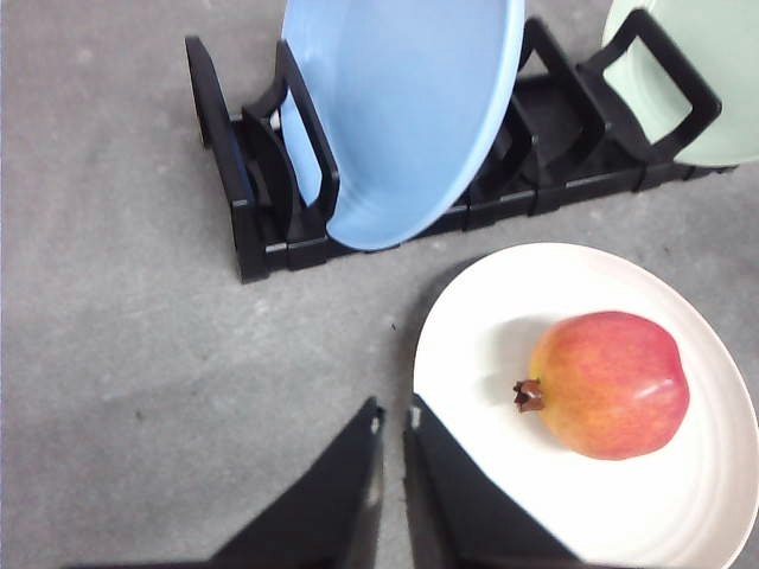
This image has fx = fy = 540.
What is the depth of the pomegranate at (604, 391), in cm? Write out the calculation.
Physical size ≈ 7.8 cm
Opposite edges: (576, 452), (640, 317)
Size in the image = √((640 − 576)² + (452 − 317)²) = 149 px
Depth = focal length × physical size / size in the image = 540 × 7.8 / 149 = 28.3 cm
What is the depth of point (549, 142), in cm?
42.0
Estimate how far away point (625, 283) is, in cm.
35.6
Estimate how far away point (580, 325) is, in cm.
28.9
